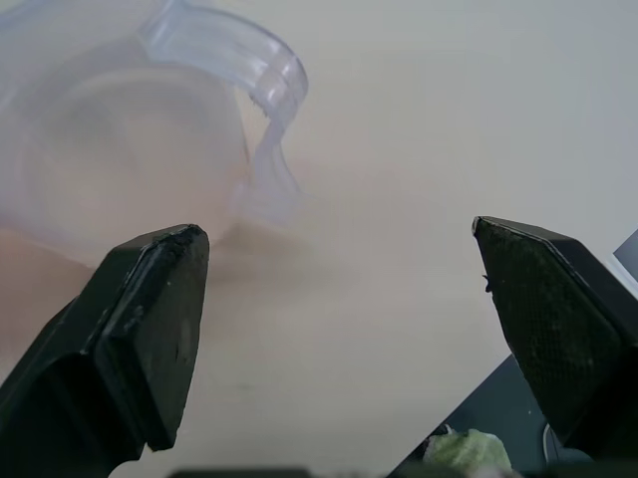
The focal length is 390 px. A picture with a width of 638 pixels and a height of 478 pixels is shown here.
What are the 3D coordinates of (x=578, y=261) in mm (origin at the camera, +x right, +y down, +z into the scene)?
(45, 5, 67)

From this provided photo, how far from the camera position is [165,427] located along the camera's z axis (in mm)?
67

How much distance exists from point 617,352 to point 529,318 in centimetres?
1.9

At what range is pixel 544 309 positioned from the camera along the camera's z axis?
0.233 ft

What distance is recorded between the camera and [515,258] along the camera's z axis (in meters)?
0.081

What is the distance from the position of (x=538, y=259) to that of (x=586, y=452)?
3.3cm

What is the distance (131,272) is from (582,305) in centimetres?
7.4

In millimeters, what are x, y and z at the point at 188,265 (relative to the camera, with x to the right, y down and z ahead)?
(-27, 6, 82)

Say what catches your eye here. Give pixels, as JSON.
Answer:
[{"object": "cup", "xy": [120, 128]}]

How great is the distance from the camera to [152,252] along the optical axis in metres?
0.071

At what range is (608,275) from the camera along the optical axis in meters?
0.065

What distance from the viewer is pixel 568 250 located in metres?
0.070

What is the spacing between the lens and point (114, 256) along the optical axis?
7.0 cm

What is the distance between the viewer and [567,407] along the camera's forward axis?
66 mm

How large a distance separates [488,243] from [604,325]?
0.039m
